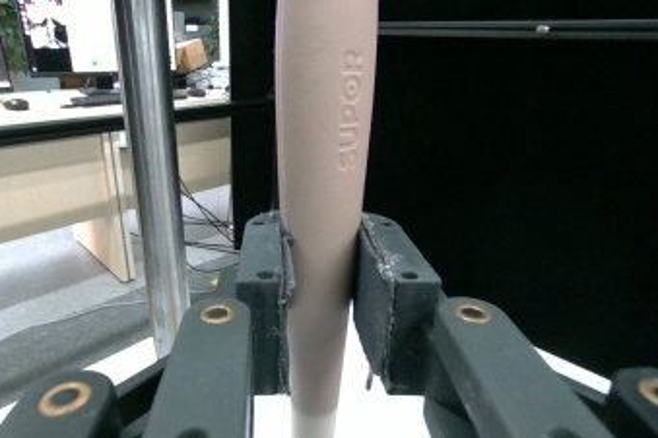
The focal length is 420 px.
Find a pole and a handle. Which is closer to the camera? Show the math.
Pole: at (150, 159), depth ≈ 16.2 cm
Handle: at (321, 159), depth ≈ 8.6 cm
Compare the depths: 8.6 < 16.2
Answer: handle
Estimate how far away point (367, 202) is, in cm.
143.8
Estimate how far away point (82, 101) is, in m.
1.592
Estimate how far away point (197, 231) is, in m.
2.234
